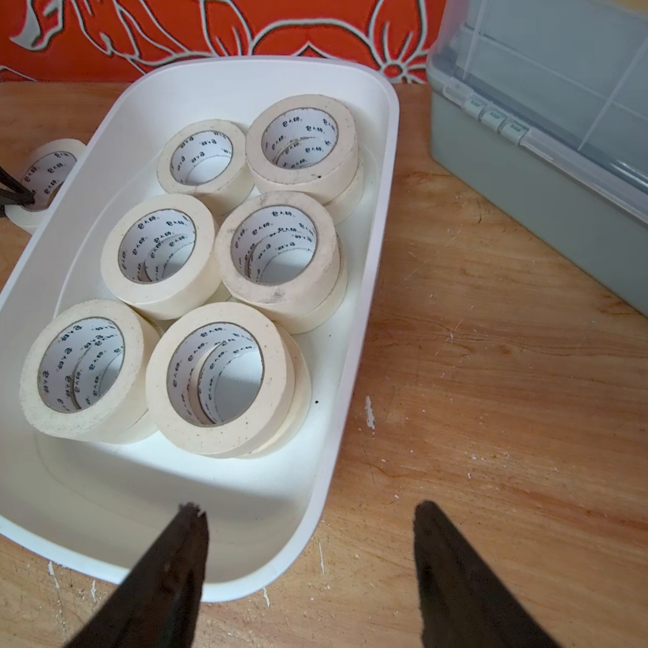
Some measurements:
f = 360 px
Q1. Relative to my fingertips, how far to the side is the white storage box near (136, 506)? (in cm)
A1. 15.2 cm to the left

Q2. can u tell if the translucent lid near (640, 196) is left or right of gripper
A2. right

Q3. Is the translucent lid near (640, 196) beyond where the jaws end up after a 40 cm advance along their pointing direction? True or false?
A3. false

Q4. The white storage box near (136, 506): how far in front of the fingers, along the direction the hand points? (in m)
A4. around 0.152 m

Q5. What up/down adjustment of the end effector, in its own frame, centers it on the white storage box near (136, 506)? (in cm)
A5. 19.4 cm down

